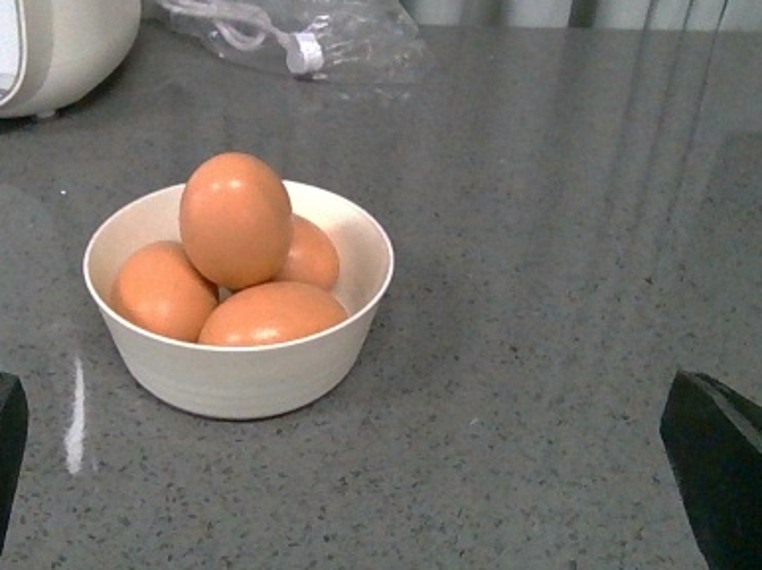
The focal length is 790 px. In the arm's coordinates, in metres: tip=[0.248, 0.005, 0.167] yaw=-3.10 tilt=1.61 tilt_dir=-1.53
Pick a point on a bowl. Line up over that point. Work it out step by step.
Bowl: at (196, 377)
Where the gripper would land: below the picture
Gap right in the picture ≈ -0.034 m
Gap up in the picture ≈ 0.136 m
Picture right, in the arm's axes = (cos(yaw), sin(yaw)) = (cos(-3.10), sin(-3.10)) = (-0.999, -0.042)
Picture up, in the arm's axes = (-sin(yaw), cos(yaw)) = (0.042, -0.999)
Move = gap right × picture right + gap up × picture up = -0.034 × (-0.999, -0.042) + 0.136 × (0.042, -0.999) = (0.040, -0.134) m
New position = tip + move = (0.248, 0.005) + (0.040, -0.134) = (0.288, -0.129) m
Distance to move = √(0.040² + (-0.134)²) = 0.140 m
Lined up to begin with (within 0.02 m)? 0.140 ≥ 0.02, so no
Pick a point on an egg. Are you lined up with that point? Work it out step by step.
Egg: at (235, 204)
Where the gripper would land: below the picture
Gap right in the picture ≈ -0.020 m
Gap up in the picture ≈ 0.172 m
Picture right, in the arm's axes = (cos(yaw), sin(yaw)) = (cos(-3.10), sin(-3.10)) = (-0.999, -0.042)
Picture up, in the arm's axes = (-sin(yaw), cos(yaw)) = (0.042, -0.999)
Move = gap right × picture right + gap up × picture up = -0.020 × (-0.999, -0.042) + 0.172 × (0.042, -0.999) = (0.027, -0.171) m
New position = tip + move = (0.248, 0.005) + (0.027, -0.171) = (0.275, -0.166) m
Distance to move = √(0.027² + (-0.171)²) = 0.173 m
Lined up (within 0.02 m)? 0.173 ≥ 0.02, so no
